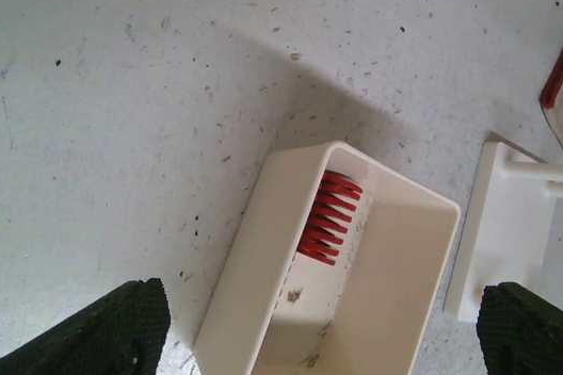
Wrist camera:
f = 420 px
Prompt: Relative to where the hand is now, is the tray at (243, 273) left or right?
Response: left

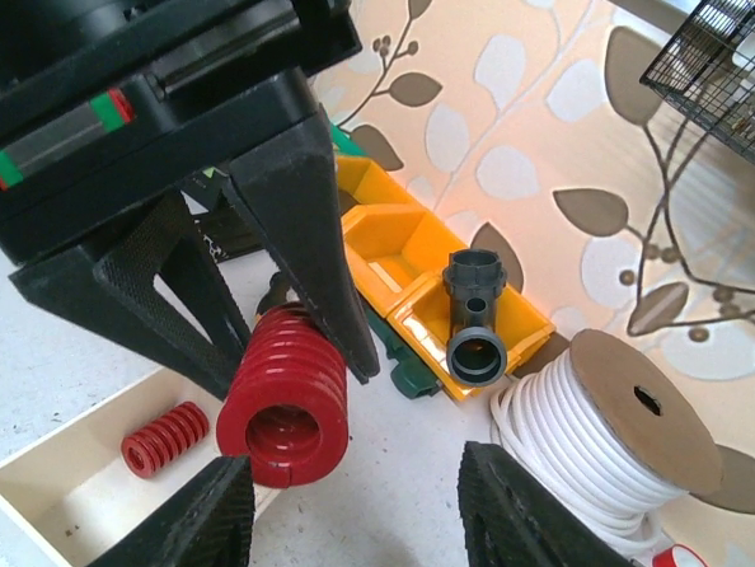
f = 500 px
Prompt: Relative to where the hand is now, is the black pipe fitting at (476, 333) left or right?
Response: right

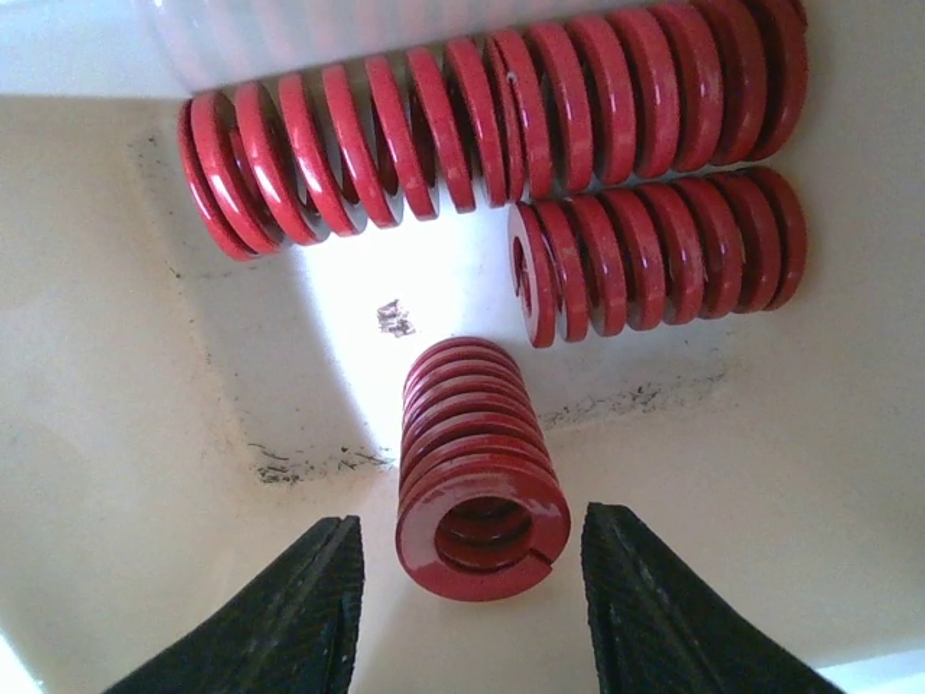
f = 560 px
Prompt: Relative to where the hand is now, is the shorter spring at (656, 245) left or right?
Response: right

